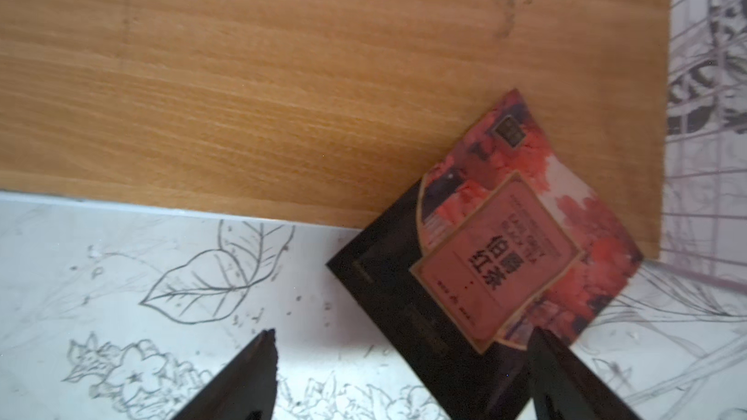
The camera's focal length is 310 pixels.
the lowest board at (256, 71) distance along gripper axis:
2 inches.
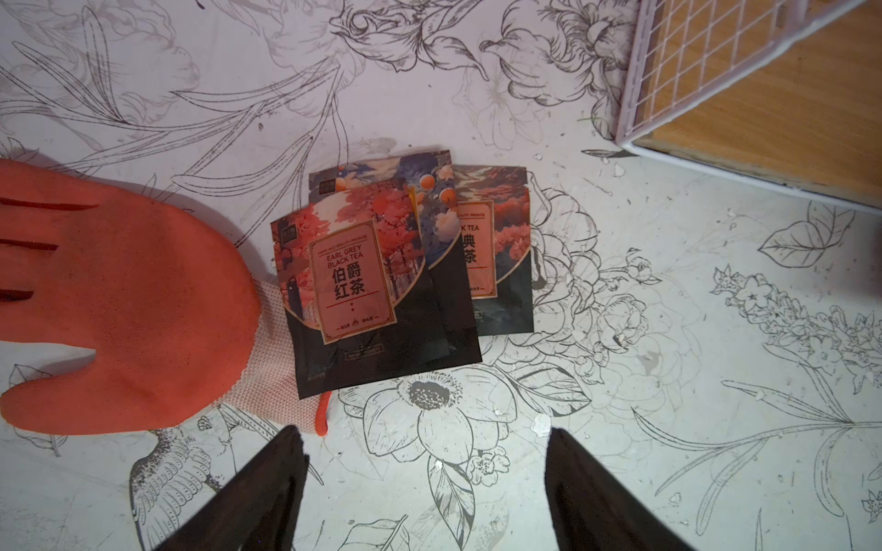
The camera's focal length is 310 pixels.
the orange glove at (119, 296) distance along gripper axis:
3 inches.
